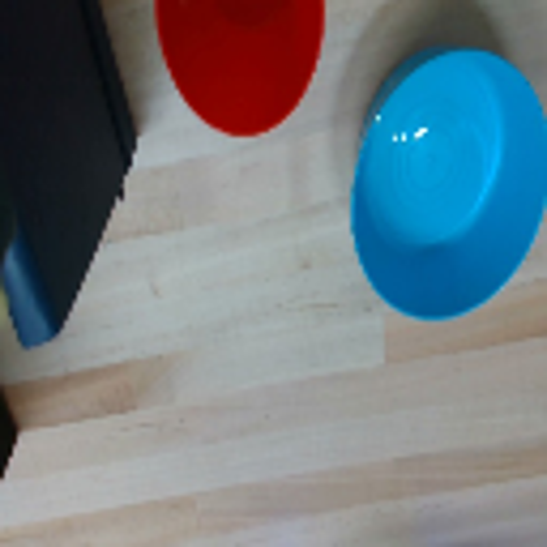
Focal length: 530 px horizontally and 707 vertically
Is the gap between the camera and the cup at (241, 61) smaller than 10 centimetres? No.
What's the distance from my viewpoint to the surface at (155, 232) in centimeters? Roughly 34.9 centimetres.
